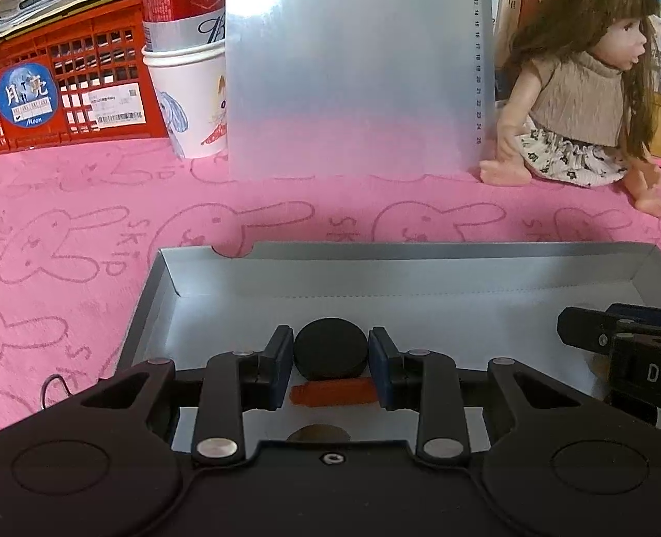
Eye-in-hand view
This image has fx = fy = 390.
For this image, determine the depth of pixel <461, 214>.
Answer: 26.4 cm.
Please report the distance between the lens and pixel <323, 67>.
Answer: 27.1 cm.
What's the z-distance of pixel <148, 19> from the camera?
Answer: 21.6 cm.
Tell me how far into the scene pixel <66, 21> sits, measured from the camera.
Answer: 23.8 cm.
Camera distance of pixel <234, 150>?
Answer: 27.9 cm.
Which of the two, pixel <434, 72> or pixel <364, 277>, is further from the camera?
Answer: Pixel <434, 72>.
